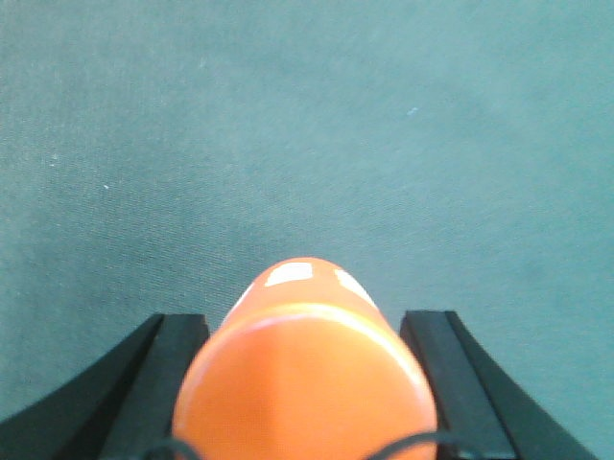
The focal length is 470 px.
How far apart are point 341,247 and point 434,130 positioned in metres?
0.107

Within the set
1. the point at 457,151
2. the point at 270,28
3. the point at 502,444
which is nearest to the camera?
the point at 502,444

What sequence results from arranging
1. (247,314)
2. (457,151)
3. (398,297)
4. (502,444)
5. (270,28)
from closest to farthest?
(502,444) < (247,314) < (398,297) < (457,151) < (270,28)

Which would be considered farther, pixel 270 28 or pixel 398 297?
pixel 270 28

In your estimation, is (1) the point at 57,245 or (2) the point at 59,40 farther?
(2) the point at 59,40

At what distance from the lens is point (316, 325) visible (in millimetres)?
86

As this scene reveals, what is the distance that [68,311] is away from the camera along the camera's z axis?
267 millimetres

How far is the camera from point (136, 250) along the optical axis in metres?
0.281

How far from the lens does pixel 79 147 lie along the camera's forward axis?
30.4 centimetres

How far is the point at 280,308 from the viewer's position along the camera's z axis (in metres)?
0.087

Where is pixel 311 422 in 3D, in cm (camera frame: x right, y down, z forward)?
(0.3, 3.7, 8.2)

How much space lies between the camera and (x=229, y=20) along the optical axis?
346 mm

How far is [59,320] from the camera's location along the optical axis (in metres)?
0.265

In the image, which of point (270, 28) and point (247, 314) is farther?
point (270, 28)

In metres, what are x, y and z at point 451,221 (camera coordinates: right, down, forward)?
(0.097, 0.008, 0.298)

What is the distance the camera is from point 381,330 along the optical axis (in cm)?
8.7

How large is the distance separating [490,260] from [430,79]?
0.135m

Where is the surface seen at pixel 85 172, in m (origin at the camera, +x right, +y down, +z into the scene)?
(-0.131, -0.023, 0.298)

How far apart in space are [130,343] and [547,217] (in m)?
0.283

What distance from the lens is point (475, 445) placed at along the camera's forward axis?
2.74 inches

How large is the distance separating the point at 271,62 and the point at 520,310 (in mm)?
227

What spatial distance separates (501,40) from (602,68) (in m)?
0.076

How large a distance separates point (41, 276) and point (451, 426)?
0.862 feet
